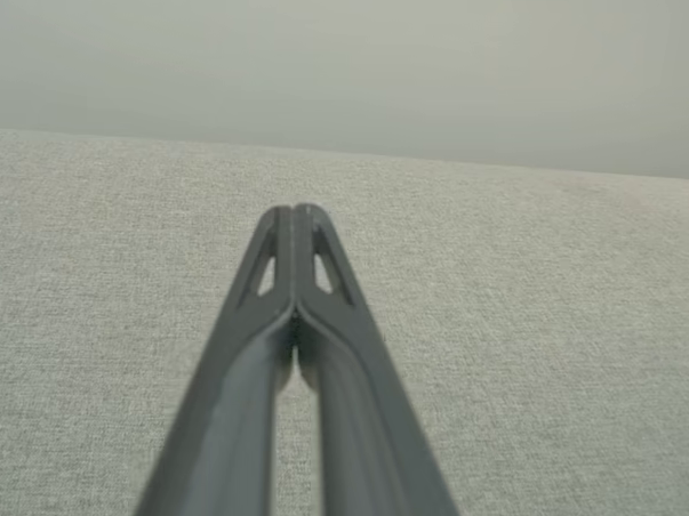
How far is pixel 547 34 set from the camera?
25.67 inches

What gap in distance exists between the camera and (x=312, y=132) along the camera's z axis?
0.699 meters

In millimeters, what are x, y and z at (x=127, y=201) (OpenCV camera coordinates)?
(-139, -36, 344)

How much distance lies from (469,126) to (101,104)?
1.517 feet

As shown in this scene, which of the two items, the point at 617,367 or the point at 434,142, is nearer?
the point at 617,367

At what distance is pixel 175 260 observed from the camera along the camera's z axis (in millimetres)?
307

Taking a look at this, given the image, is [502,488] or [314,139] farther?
[314,139]

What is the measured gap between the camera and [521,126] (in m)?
0.727

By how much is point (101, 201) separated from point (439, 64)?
462 millimetres

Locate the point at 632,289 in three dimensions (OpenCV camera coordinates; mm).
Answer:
(179, 18, 377)

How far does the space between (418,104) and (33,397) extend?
1.877ft

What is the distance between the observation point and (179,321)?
274mm

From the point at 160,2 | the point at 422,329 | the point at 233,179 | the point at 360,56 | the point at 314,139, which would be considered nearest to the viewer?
the point at 422,329

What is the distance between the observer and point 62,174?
359mm

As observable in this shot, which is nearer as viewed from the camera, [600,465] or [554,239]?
[600,465]

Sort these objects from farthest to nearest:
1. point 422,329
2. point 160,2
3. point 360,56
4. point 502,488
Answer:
point 360,56 > point 160,2 > point 422,329 > point 502,488

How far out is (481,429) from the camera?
0.874 ft

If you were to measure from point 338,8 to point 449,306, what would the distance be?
418 mm

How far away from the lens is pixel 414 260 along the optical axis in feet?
1.155

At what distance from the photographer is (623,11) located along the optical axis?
0.645 metres

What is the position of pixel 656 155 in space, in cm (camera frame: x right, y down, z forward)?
(41.3, -13.9, 78.2)

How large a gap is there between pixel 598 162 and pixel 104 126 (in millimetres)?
649

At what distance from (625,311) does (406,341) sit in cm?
14.7
